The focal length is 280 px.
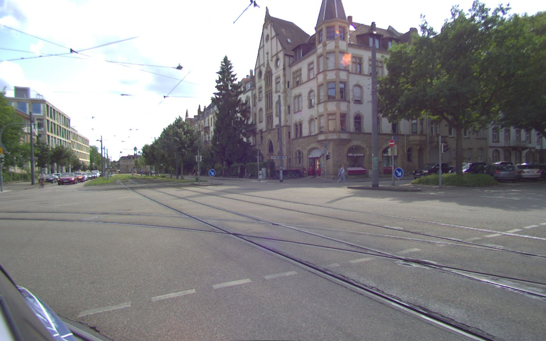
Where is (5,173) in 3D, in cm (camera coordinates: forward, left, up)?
(4107, 3814, -61)

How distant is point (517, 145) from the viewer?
4697 centimetres

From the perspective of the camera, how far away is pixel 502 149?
46865 mm

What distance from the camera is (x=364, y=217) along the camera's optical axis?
8.18 meters

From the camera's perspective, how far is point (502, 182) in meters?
24.4

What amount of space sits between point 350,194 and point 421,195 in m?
3.49

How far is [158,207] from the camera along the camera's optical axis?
36.8 feet

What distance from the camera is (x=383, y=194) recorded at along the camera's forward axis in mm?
15233

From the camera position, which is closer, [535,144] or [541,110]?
[541,110]

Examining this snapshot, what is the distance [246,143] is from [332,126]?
20268 millimetres

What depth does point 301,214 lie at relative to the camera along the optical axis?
29.4 feet

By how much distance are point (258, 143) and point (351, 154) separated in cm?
1575

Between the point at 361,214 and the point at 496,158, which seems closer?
the point at 361,214

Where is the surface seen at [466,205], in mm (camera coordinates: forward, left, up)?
(10140, -7064, -1244)

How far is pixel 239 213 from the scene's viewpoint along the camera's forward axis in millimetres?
9367

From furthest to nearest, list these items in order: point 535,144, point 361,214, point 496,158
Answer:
point 535,144 → point 496,158 → point 361,214

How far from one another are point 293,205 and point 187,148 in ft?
103

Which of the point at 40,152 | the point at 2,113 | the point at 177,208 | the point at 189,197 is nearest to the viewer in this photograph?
the point at 177,208

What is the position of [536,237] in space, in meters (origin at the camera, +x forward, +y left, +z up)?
(5.61, -5.29, -1.30)

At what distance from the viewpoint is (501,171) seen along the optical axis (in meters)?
23.5

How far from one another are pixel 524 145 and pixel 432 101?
143ft

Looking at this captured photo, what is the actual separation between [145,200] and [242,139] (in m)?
38.2
